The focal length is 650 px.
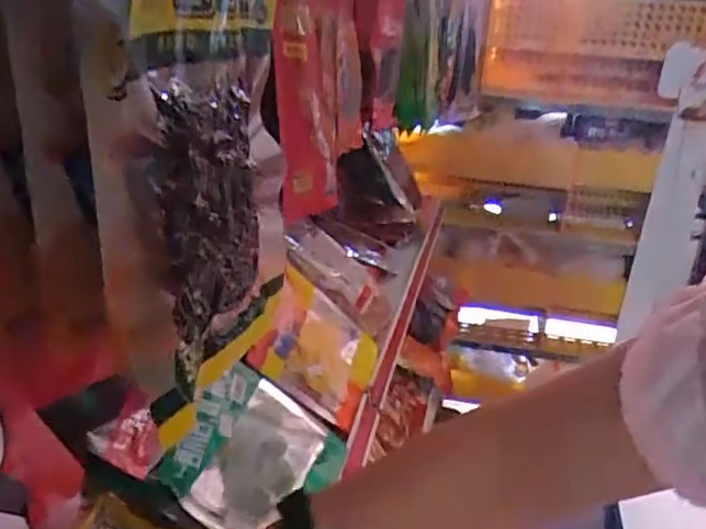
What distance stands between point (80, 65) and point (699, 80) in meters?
1.44

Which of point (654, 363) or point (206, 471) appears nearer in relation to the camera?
point (654, 363)

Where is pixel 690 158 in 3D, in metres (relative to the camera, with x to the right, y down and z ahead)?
(0.795, -0.249, 1.546)

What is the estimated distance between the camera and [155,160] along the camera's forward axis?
25.8cm

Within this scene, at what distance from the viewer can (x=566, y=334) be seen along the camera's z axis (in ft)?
5.92

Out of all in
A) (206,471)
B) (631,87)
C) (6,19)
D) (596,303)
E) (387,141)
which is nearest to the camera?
(6,19)

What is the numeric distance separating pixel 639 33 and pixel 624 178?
375mm

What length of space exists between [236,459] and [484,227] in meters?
1.28

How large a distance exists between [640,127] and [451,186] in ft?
1.53

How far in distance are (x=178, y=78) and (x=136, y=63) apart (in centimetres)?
2.8

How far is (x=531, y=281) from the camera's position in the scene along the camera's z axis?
1704mm

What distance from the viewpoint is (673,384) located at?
266mm

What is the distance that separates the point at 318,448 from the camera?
0.66 metres

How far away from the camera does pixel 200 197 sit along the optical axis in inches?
11.06

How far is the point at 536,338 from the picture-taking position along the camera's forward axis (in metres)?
1.82

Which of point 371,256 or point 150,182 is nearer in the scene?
point 150,182

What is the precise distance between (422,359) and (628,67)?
0.83m

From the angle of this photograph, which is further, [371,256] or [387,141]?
[387,141]

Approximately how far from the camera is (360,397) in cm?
77.1

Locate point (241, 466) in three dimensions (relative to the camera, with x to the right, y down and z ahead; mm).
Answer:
(-103, 186, 593)

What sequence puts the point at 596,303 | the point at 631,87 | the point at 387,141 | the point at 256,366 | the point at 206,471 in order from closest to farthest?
1. the point at 206,471
2. the point at 256,366
3. the point at 387,141
4. the point at 631,87
5. the point at 596,303

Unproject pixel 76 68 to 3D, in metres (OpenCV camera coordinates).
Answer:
(-0.099, -0.070, 0.235)

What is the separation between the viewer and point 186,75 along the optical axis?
268 millimetres
